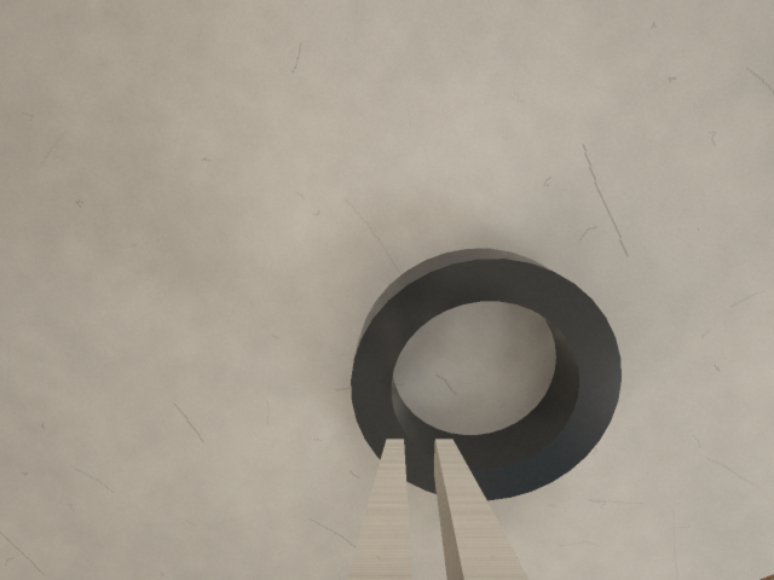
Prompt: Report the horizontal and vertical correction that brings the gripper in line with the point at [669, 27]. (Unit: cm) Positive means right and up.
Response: 9.3, 14.7

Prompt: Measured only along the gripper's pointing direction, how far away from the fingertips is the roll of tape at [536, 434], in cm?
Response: 3.4

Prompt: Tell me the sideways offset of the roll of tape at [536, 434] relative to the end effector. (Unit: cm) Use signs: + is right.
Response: 5.5

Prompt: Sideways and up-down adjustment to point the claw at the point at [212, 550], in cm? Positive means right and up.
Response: -10.8, -10.4

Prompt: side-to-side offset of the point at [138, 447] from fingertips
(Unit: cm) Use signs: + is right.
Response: -13.8

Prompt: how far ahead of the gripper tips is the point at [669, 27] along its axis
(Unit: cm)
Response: 5.2

